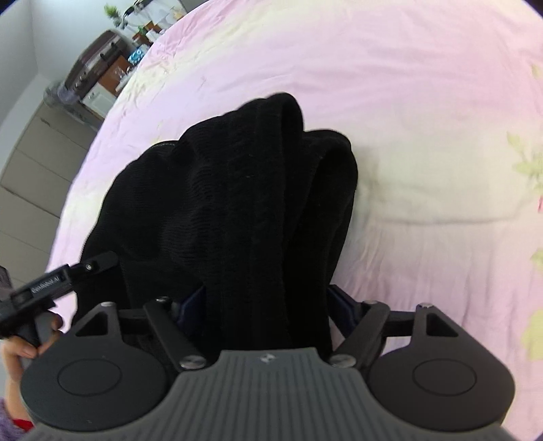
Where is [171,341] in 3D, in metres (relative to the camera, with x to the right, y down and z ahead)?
(-0.029, 0.033, 0.064)

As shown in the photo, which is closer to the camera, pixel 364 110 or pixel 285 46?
pixel 364 110

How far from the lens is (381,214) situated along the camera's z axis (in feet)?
0.539

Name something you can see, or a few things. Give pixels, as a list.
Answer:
- pants (238, 187)

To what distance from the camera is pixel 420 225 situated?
0.147m

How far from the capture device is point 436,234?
0.140 m

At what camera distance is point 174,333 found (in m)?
0.069

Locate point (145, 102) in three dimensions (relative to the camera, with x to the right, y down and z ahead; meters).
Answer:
(-0.318, -0.321, 0.536)

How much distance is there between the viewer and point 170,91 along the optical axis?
1.534 feet

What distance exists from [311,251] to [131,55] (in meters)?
1.953

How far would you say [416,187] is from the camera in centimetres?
15.6

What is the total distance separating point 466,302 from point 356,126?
16.5cm

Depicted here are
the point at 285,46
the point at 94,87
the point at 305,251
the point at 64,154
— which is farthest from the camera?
the point at 64,154

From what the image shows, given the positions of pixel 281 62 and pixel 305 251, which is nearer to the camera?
pixel 305 251

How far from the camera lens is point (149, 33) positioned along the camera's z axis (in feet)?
3.886

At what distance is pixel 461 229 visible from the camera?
0.427ft

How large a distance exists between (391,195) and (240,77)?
0.971ft

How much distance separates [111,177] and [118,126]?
0.779 ft
